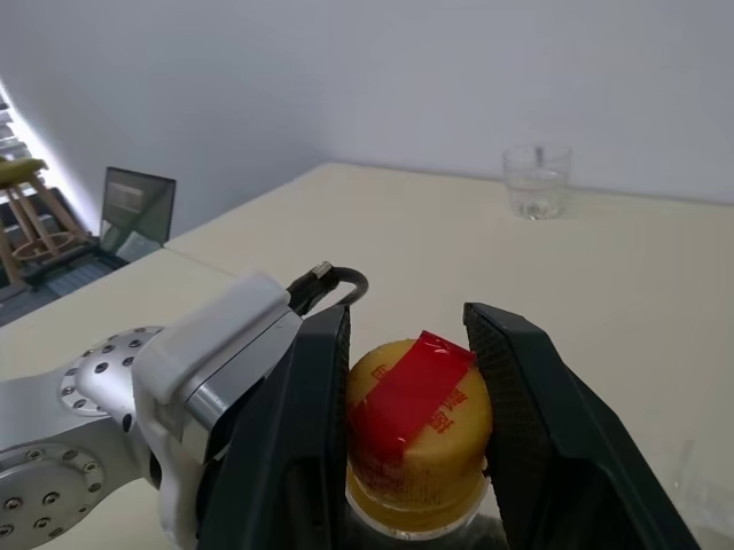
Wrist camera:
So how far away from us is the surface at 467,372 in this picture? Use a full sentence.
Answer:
From the lens, the surface at 467,372 is about 83 mm away.
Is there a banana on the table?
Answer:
No, there is no banana on the table.
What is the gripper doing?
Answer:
It seems to be gripping a capped container by its lid.
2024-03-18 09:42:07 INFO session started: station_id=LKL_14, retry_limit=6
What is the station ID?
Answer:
The station ID is LKL_14.
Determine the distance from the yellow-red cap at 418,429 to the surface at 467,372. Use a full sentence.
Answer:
The real-world distance between the yellow-red cap at 418,429 and the surface at 467,372 is approximately 14 mm.
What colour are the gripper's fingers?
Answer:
The gripper's fingers are black.
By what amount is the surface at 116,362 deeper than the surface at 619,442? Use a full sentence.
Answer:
The camera's distance to the surface at 116,362 is greater than its distance to the surface at 619,442 by 141 mm.
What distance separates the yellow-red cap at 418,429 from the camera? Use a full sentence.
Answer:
Seen from the camera, the yellow-red cap at 418,429 lies at a depth of 77 mm.
